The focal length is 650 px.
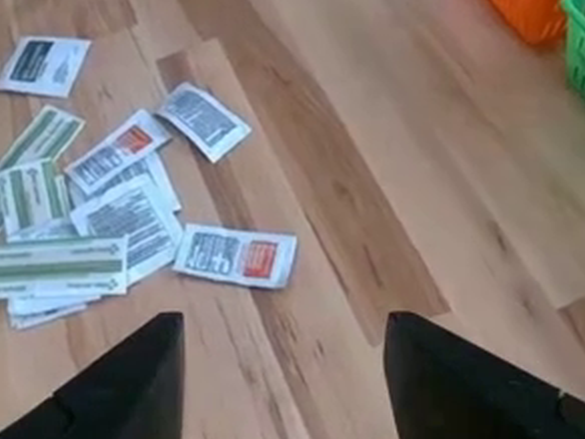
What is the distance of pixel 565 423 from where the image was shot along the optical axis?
7.0 cm

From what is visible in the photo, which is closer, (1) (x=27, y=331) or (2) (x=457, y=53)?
(1) (x=27, y=331)

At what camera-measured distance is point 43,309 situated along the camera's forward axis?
0.336 metres

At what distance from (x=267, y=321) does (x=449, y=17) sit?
228 mm

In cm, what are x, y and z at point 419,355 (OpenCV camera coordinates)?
(1.7, 1.9, 9.1)

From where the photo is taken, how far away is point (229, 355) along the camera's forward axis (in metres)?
0.322

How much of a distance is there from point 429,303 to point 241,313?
0.309ft

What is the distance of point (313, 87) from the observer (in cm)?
40.0

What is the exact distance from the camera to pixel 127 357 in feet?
0.274

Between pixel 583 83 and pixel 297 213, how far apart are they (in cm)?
17.1

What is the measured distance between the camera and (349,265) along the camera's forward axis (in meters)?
0.341

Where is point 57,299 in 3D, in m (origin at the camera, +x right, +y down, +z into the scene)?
(-0.127, 0.043, 0.338)

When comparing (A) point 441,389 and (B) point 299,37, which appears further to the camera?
(B) point 299,37

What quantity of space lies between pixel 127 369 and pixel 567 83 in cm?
36.5

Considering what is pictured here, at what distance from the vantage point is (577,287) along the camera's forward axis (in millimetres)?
325

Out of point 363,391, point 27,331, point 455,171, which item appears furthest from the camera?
point 455,171

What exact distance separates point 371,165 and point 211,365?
142 mm

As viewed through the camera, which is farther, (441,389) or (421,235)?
(421,235)

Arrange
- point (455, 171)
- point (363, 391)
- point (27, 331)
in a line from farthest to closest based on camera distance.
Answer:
point (455, 171) > point (27, 331) > point (363, 391)

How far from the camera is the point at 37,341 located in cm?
33.3

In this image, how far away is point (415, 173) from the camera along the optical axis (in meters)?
0.364

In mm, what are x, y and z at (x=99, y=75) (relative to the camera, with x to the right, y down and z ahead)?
(-130, -96, 422)

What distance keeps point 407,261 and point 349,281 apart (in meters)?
0.032
